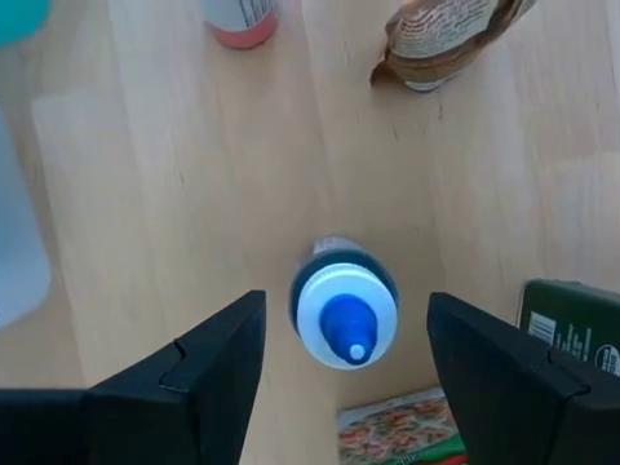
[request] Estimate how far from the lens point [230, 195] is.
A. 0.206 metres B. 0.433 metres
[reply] A
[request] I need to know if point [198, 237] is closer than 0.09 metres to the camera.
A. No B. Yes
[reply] A
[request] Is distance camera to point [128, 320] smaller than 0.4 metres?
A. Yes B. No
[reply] A
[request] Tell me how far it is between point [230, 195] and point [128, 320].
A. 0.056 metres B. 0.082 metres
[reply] B
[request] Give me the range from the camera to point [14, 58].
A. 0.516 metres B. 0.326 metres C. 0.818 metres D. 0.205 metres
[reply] D
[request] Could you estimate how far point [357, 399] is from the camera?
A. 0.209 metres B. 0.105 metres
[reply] A
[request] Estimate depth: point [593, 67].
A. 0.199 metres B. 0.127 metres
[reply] A
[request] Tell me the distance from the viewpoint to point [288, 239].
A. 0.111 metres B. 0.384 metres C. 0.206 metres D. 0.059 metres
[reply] C
